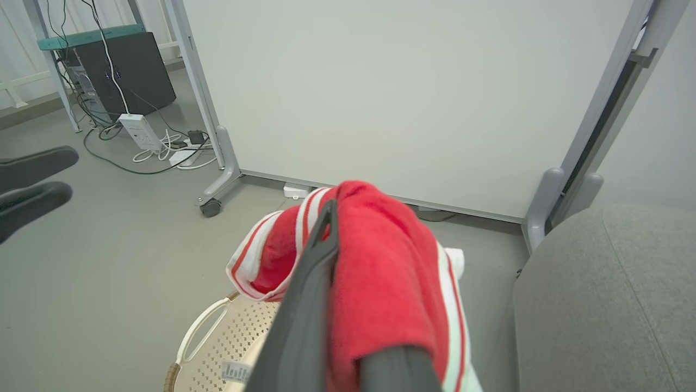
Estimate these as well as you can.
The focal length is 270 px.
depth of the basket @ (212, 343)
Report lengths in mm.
435 millimetres.
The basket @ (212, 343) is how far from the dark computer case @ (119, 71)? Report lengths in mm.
1787 millimetres.
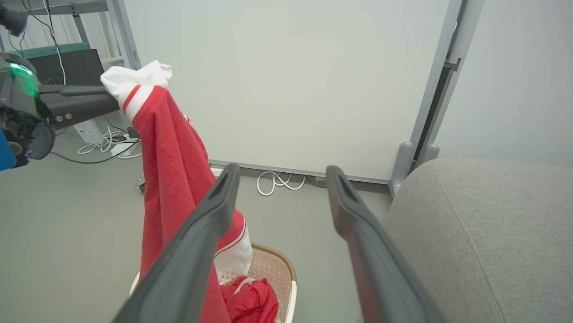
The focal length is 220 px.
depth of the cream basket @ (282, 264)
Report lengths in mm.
454 millimetres.
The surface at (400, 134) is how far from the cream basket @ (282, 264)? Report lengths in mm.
549 millimetres.
